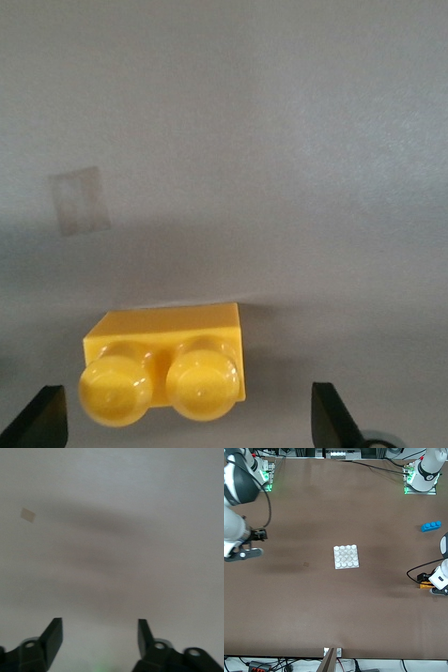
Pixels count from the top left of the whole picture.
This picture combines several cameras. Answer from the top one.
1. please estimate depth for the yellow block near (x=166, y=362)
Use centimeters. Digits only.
15.8
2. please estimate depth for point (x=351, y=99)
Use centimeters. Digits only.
19.1
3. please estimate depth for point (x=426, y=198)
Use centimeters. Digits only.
19.5
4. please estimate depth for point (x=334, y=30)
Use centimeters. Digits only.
18.9
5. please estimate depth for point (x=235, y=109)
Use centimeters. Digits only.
19.0
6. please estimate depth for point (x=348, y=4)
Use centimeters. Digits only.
18.9
